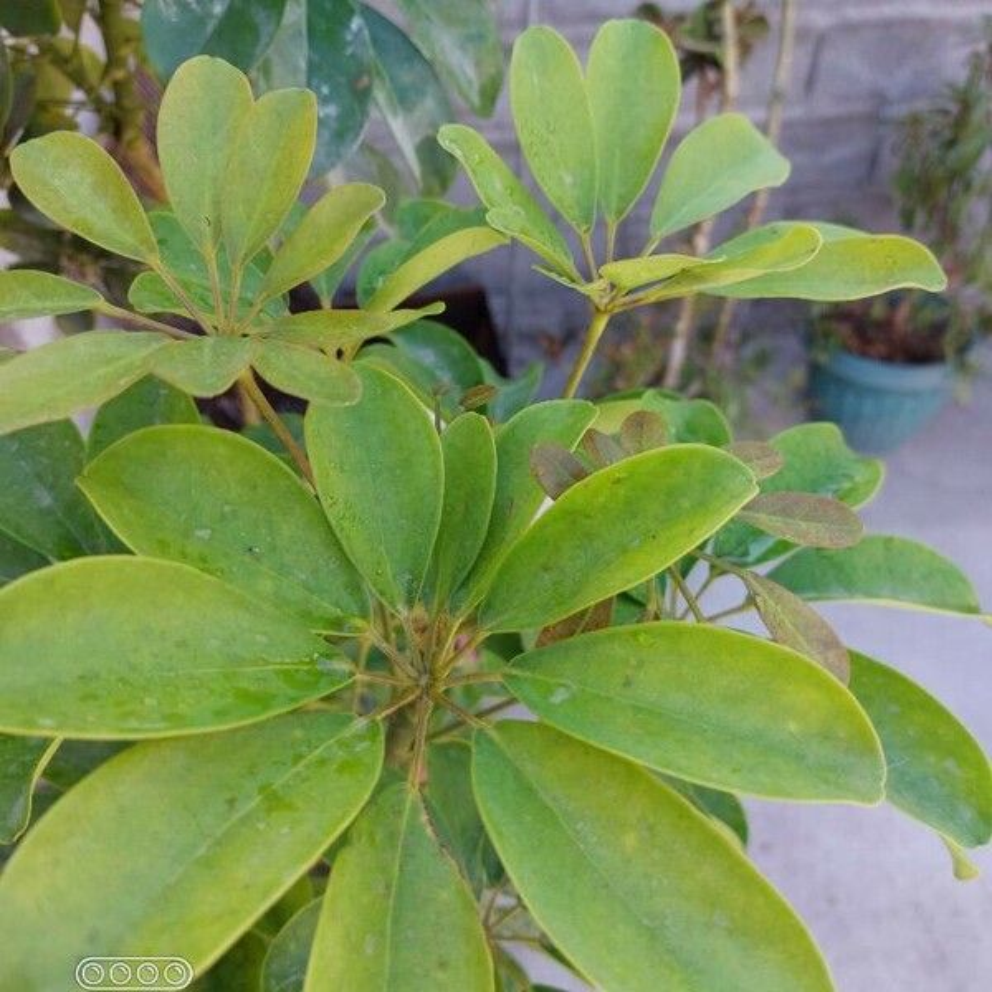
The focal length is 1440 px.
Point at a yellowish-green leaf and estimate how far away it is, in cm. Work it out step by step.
Pixel: (83, 192)
Edges: (23, 143), (157, 255)
Size in the image = √((157 - 23)² + (255 - 143)²) = 175 px
Physical size ≈ 5.4 cm
Distance = focal length · physical size / size in the image = 1440 · 5.4 / 175 = 44.4 cm
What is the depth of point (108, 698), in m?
0.406
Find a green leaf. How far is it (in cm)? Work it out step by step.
Pixel: (708, 711)
Edges: (516, 658), (880, 754)
Size in the image = √((880 - 516)² + (754 - 658)²) = 376 px
Physical size ≈ 11.1 cm
Distance = focal length · physical size / size in the image = 1440 · 11.1 / 376 = 42.5 cm
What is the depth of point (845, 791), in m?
0.408
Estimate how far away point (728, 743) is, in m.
0.419
